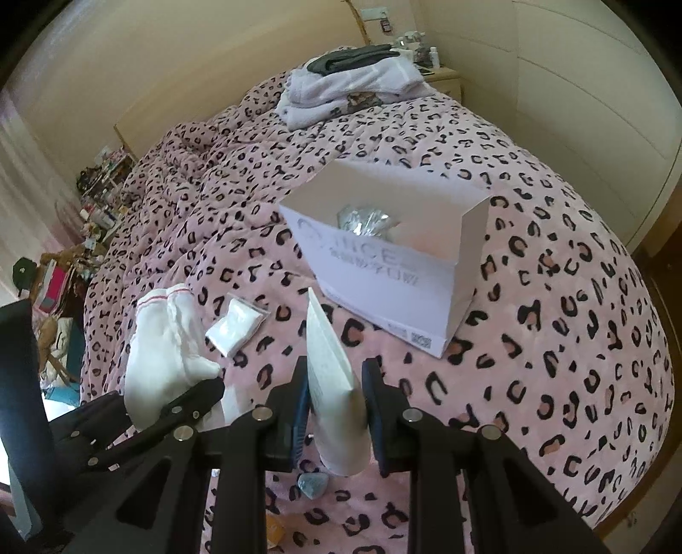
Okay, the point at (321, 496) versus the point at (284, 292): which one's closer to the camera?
point at (321, 496)
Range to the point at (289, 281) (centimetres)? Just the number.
42.8
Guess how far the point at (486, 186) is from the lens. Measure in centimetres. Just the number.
41.1
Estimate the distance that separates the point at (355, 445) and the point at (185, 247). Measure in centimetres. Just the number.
65.9
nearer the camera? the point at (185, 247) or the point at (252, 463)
point at (252, 463)
